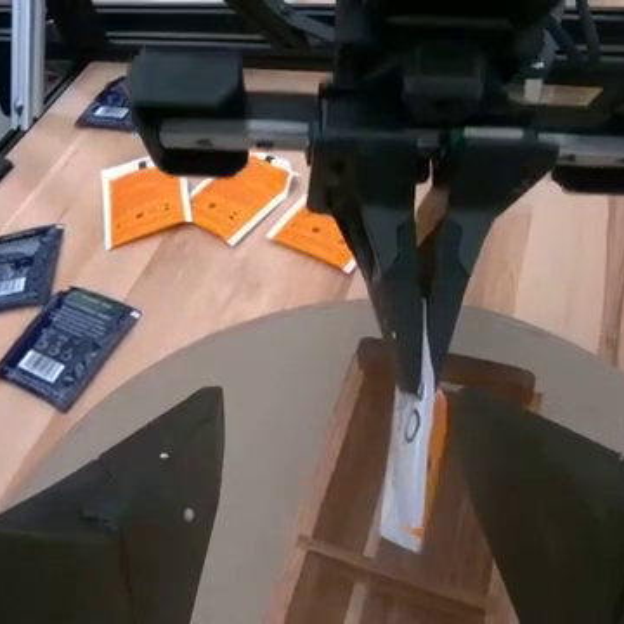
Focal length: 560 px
Question: How far ahead of your fingertips is the wooden tray @ x=411, y=597, counting only the way the gripper faces?
[a] 0.038 meters [b] 0.095 meters [c] 0.060 meters
Answer: [c]

Question: Give me the fingertip distance to the orange tea packet @ x=307, y=231.
[a] 0.269 meters [b] 1.197 meters [c] 0.443 meters [d] 0.728 meters
Answer: [a]

Question: Do I correct left or right to get aligned with the wooden tray @ x=411, y=597?
[a] left [b] right
Answer: [b]

